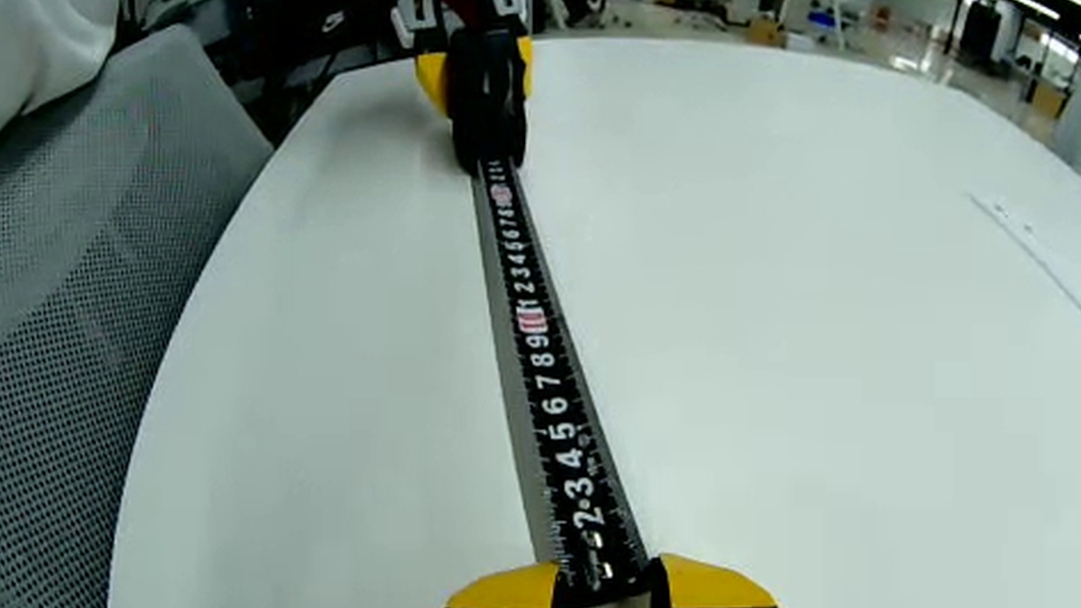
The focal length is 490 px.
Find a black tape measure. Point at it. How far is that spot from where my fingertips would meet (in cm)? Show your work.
Where the fingertips would meet: pixel (628, 539), depth ≈ 12.5 cm
Black tape measure: pixel (597, 545), depth ≈ 11.6 cm
Forward = object depth − fingertip depth = 11.6 − 12.5 = -0.9 cm
Right of the fingertips ≈ -0.8 cm
Down from the fingertips ≈ -0.3 cm
Straight-line distance = √(forward² + right² + down²) = √((-0.9)² + (-0.8)² + (-0.3)²) = 1.2 cm
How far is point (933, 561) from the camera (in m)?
0.123
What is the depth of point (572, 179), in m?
0.293
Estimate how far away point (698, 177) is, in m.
0.298
